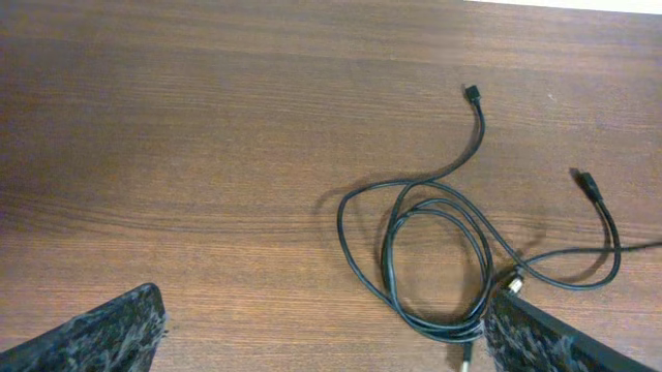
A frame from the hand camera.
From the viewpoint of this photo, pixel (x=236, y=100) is 44.2 centimeters away.
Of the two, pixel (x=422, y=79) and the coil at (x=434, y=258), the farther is pixel (x=422, y=79).
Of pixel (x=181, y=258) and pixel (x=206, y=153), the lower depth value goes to pixel (x=181, y=258).
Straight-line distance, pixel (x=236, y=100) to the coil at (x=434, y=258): 31.6 centimeters.
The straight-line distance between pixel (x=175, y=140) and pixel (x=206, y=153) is 4.4 centimeters.
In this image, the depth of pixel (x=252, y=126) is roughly 42.7 centimeters.
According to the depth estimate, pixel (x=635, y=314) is 36.4 centimeters from the camera.
